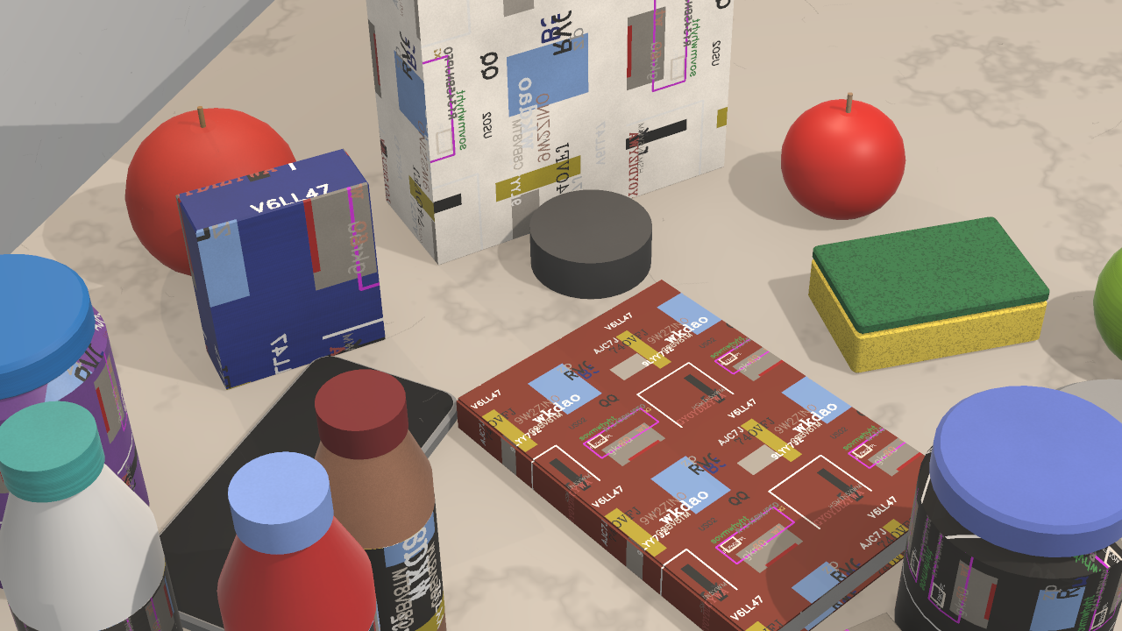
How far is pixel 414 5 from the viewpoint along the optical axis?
2.340 ft

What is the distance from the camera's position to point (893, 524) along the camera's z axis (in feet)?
2.117

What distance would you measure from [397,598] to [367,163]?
338 millimetres

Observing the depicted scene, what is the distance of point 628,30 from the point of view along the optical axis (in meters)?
0.775

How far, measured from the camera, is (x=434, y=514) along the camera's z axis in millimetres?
581

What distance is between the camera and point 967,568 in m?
0.557

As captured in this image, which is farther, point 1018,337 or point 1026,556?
point 1018,337

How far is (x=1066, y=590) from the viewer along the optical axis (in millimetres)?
548

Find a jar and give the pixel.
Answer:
[1016, 518]

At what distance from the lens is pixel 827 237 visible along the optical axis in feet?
2.669

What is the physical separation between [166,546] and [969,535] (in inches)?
12.11

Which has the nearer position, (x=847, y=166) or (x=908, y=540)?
(x=908, y=540)

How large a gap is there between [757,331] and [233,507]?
332 millimetres

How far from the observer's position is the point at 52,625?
1.680 feet

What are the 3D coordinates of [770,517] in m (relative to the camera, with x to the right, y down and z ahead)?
(0.082, 0.079, 0.649)

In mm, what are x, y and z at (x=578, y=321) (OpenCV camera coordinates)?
(8, 3, 767)

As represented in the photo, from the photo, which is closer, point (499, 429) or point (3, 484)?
point (3, 484)

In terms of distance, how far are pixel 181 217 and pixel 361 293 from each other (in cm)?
8.5
